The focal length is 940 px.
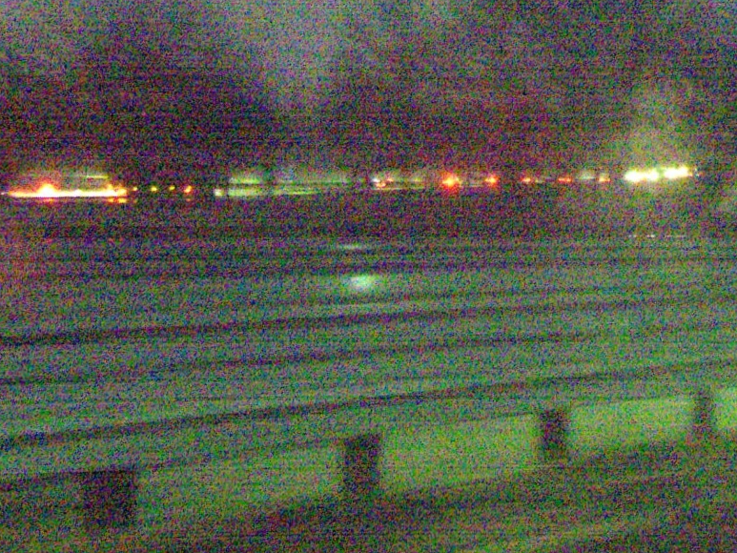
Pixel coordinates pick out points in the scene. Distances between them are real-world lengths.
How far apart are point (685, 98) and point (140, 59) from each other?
26.0 meters

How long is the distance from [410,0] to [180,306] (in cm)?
4644

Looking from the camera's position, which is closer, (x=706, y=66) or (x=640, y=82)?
(x=640, y=82)

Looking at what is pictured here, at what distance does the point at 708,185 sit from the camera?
42215 millimetres

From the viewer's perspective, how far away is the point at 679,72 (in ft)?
111

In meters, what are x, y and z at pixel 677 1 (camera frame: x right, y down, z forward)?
(14.77, -12.59, 42.95)

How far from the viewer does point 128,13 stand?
4517 centimetres

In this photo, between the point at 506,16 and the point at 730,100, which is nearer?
the point at 506,16

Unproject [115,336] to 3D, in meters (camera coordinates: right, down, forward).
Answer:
(-0.85, 0.19, 3.31)

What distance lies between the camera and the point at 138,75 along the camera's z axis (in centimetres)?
4584

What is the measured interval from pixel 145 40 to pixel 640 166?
22.9 m

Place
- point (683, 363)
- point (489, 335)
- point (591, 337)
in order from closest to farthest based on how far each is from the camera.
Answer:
point (489, 335)
point (591, 337)
point (683, 363)

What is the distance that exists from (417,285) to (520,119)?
109 ft

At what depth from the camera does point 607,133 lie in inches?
1232

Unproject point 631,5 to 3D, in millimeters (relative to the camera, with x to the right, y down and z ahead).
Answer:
(9879, -9714, 33801)

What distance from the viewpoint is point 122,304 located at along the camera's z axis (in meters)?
3.28

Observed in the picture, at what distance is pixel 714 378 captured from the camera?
4.63m

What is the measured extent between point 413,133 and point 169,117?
48.5 feet

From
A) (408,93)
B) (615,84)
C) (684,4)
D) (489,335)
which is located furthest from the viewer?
(684,4)

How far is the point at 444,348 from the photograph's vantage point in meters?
3.89

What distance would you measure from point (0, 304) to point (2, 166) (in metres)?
71.5

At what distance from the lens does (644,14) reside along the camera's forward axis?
3642 cm

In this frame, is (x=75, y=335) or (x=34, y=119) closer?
(x=75, y=335)
